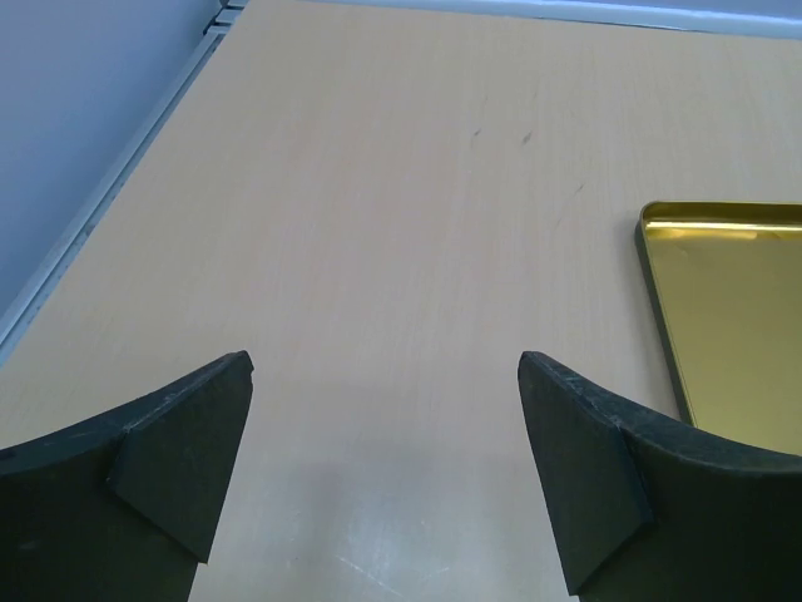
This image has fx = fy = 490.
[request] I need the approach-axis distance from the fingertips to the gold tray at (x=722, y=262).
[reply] 10.6 cm
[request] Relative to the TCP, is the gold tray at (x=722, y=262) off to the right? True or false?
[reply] true
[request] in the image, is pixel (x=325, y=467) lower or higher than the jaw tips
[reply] lower
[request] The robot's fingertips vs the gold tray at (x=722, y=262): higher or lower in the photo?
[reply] lower
